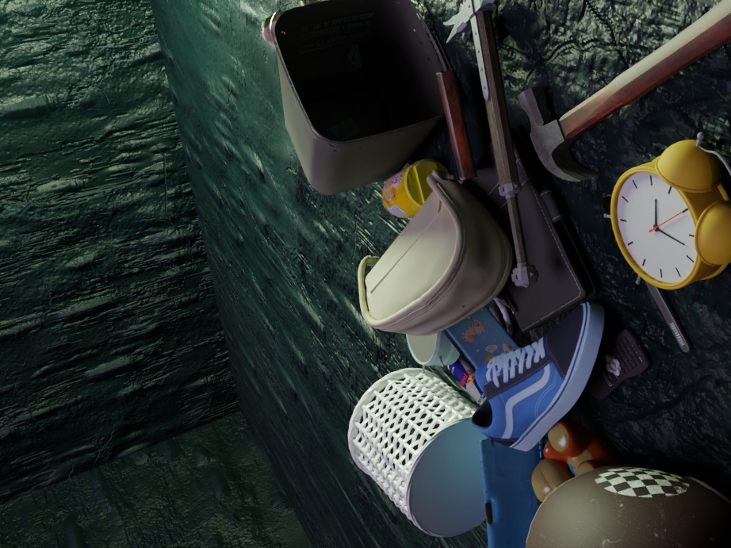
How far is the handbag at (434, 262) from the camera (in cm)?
92.0
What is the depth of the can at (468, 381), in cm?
107.3
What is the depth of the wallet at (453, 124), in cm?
83.7
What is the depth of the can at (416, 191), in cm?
100.8
